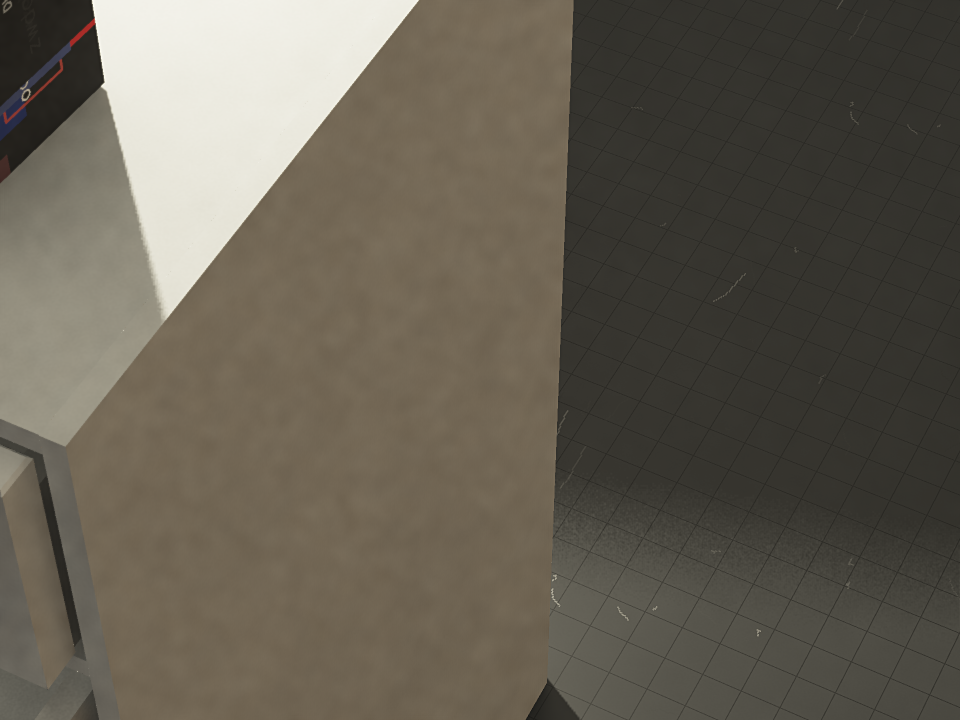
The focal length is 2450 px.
Give me the range from the camera to point (562, 488).
A: 1071 mm B: 739 mm
A: 1071 mm
Range to point (653, 673)?
A: 1008 mm B: 2167 mm C: 4660 mm
A: 1008 mm
distance camera point (850, 367)
A: 754 mm B: 1655 mm C: 1117 mm D: 2451 mm
C: 1117 mm
